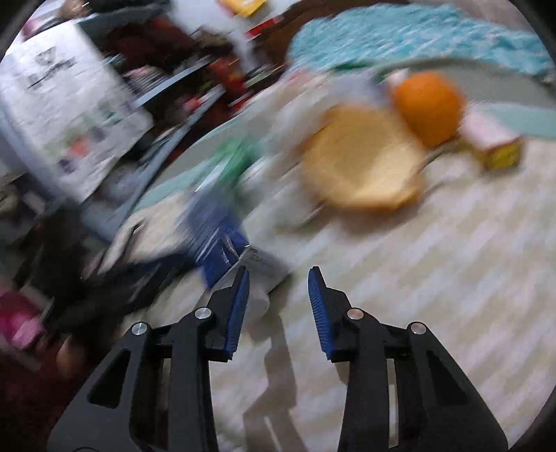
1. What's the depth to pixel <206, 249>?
The depth is 157 millimeters.
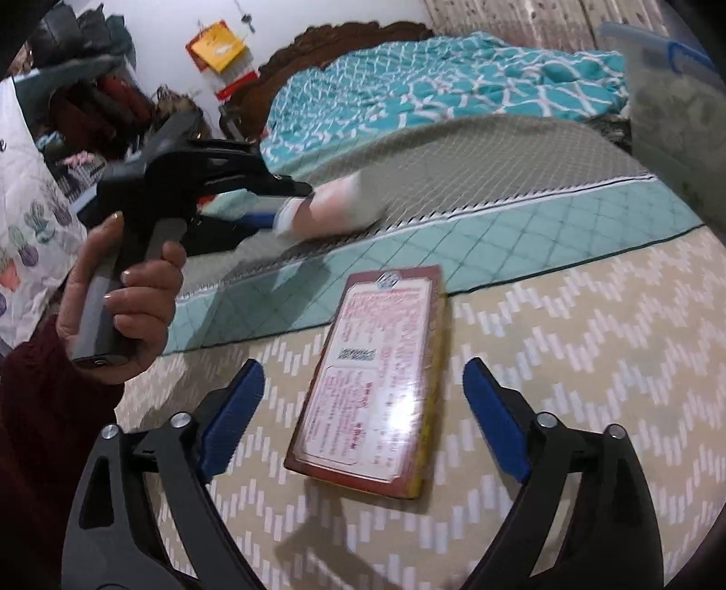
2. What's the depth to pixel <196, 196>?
The depth is 167 millimeters.
